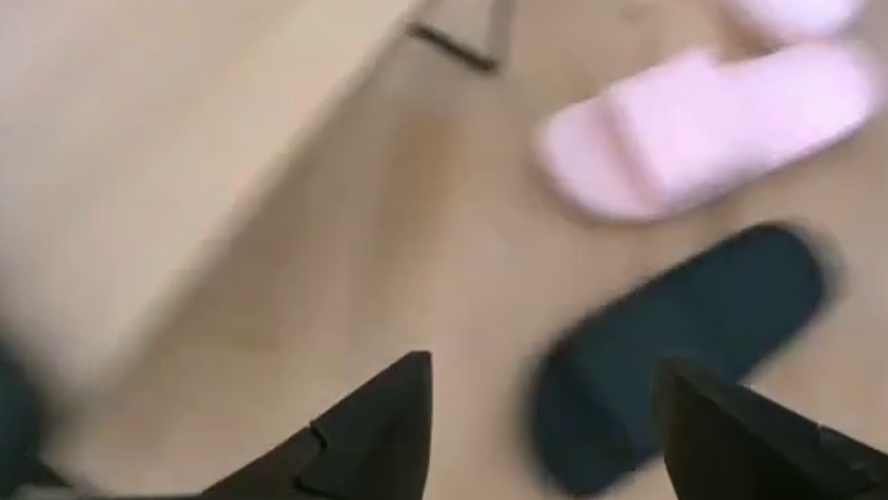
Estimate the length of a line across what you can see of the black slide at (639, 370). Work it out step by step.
Actual size: about 22.4 cm
Edge pixels: (536, 454), (802, 240)
Apparent size = sqrt((802 - 536)^2 + (454 - 240)^2) = 341 px
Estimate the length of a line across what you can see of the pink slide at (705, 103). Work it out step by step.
Actual size: about 9.4 cm
Edge pixels: (684, 55), (741, 184)
Apparent size = sqrt((741 - 684)^2 + (184 - 55)^2) = 141 px
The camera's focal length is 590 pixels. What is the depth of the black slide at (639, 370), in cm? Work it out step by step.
Distance = focal length * actual size / apparent size = 590 * 22.4 / 341 = 38.8 cm
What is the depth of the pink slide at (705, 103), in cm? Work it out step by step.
Distance = focal length * actual size / apparent size = 590 * 9.4 / 141 = 39.3 cm
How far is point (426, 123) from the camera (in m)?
0.43
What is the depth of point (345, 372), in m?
0.38
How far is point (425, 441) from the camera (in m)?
0.10
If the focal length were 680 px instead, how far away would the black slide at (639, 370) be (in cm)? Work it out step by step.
Distance = focal length * actual size / apparent size = 680 * 22.4 / 341 = 44.7 cm
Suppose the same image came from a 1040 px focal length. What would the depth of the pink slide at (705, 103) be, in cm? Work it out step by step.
Distance = focal length * actual size / apparent size = 1040 * 9.4 / 141 = 69.3 cm
